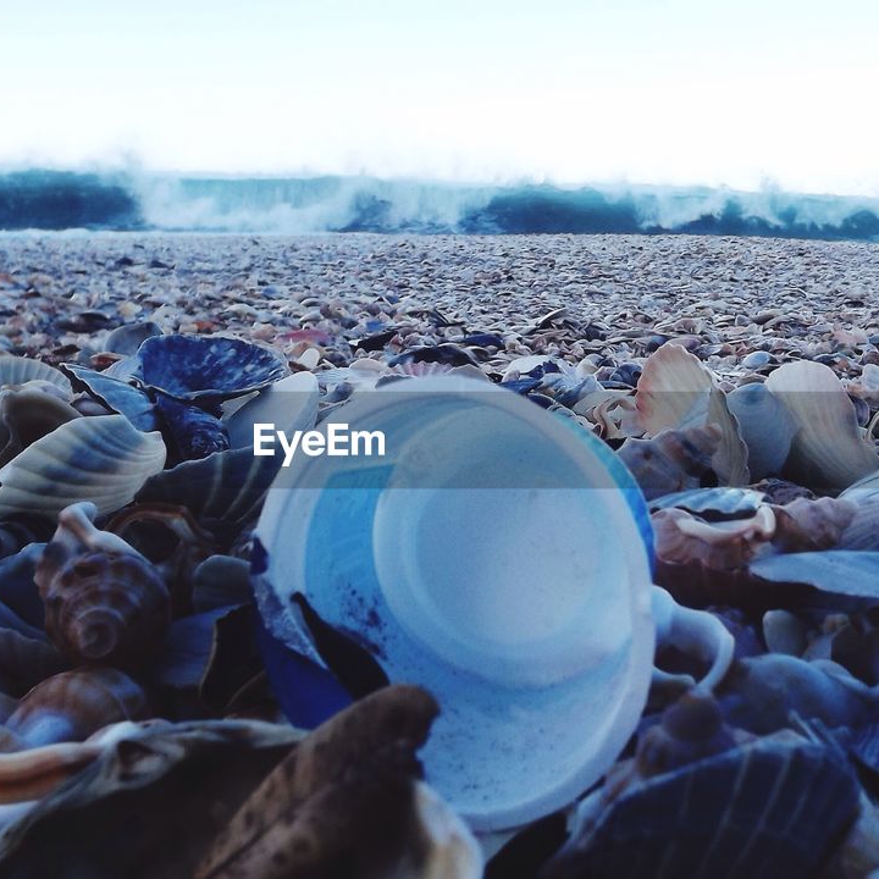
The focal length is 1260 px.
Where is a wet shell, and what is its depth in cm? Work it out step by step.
Location: (724, 817)
Endpoints: (546, 867), (856, 789)
Size in pixels = √((856 - 546)² + (867 - 789)²) = 320 px
Actual size ≈ 3.9 cm
Distance from the camera = focal length · actual size / size in pixels = 1260 · 3.9 / 320 = 15.4 cm
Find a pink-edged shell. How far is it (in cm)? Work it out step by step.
Location: (100, 595)
Endpoints: (60, 513), (139, 663)
Size in pixels = √((139 - 60)² + (663 - 513)²) = 170 px
Actual size ≈ 2.9 cm
Distance from the camera = focal length · actual size / size in pixels = 1260 · 2.9 / 170 = 21.5 cm
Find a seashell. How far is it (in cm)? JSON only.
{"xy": [142, 802], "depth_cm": 15.8}
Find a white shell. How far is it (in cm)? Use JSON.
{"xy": [78, 468], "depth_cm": 27.3}
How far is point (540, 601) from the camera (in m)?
0.200
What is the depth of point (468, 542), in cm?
20.6
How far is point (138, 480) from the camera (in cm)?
27.8
